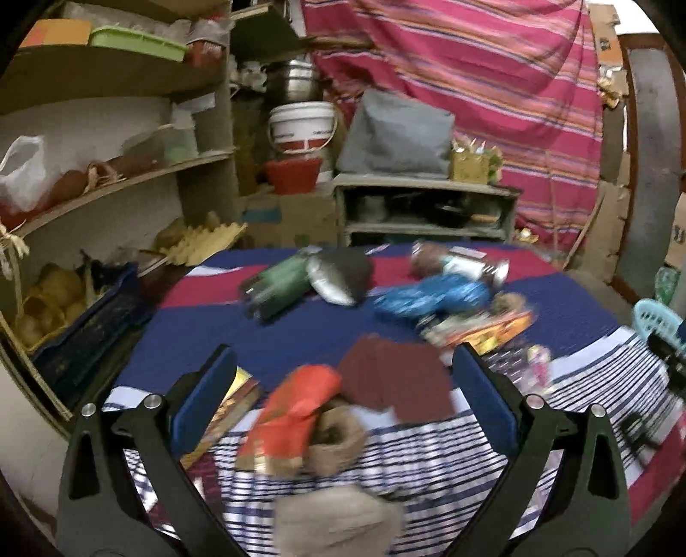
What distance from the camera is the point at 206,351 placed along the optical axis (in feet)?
0.904

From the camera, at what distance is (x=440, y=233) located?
1035 mm

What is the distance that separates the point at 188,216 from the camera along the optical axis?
2.938ft

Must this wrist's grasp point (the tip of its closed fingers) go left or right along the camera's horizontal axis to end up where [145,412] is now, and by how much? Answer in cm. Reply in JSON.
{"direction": "left", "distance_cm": 5.8}

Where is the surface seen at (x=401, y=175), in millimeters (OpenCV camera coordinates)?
(240, -401, 1019)

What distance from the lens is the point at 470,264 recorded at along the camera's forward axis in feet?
1.125

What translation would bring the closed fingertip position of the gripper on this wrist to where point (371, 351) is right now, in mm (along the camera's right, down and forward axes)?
(29, 44, 125)

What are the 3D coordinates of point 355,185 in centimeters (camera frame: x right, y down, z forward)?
(4.7, -32.2, 94.4)

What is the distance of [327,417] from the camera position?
166 mm

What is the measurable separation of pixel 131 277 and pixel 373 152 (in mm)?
984

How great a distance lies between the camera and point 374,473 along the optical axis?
0.509 ft

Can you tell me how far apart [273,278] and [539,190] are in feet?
5.336

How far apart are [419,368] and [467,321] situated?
0.094 meters

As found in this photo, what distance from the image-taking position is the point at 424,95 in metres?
1.060

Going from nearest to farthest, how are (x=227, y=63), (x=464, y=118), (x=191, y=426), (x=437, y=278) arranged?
(x=191, y=426) → (x=437, y=278) → (x=227, y=63) → (x=464, y=118)

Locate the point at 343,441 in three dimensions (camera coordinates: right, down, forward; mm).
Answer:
(0, 111, 150)

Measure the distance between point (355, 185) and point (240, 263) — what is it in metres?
0.629

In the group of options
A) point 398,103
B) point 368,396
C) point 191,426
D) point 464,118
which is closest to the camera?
point 191,426

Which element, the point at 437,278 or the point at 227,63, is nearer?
the point at 437,278

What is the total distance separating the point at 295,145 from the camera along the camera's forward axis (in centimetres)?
102.6

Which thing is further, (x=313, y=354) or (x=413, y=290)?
(x=413, y=290)

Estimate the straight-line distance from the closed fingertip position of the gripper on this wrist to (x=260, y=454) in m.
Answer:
0.103

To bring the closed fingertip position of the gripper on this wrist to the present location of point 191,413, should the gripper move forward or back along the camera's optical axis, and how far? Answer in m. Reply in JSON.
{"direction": "back", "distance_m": 0.065}

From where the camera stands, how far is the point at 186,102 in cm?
67.4

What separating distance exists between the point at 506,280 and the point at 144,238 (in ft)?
3.169

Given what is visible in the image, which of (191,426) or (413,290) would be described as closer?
(191,426)

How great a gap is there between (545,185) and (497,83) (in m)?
0.672
